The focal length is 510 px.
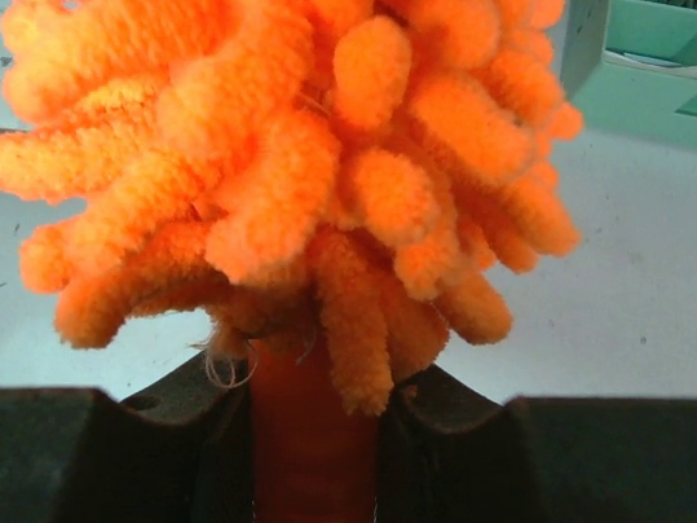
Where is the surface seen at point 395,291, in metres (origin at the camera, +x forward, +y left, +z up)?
(0.080, -0.007, -0.005)

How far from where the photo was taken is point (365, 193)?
68 millimetres

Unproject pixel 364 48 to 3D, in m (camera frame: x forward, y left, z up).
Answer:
(0.063, -0.002, 0.027)

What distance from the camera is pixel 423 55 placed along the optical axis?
71mm

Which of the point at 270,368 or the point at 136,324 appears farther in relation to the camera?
the point at 136,324

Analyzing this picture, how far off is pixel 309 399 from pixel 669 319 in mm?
460

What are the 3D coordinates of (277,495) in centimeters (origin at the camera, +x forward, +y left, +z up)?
(9.7, 1.3, -4.4)

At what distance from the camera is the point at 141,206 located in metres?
0.063

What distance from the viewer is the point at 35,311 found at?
0.441 metres

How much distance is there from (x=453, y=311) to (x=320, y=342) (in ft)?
0.072

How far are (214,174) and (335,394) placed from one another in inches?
1.71

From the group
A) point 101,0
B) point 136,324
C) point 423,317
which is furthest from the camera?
point 136,324

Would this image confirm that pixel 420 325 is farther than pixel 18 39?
Yes

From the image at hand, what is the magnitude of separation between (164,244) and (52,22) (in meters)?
0.031

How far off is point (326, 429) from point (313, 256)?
0.113ft

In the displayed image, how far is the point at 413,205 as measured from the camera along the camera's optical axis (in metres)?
0.065

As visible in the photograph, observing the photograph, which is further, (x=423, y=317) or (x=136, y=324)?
(x=136, y=324)

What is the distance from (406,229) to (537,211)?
0.026 meters

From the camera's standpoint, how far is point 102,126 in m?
0.065

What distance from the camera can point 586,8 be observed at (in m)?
0.472

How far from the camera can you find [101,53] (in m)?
0.060

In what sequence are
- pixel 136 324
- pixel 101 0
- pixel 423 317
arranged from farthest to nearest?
pixel 136 324 > pixel 423 317 > pixel 101 0

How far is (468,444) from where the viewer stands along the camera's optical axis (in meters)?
0.045
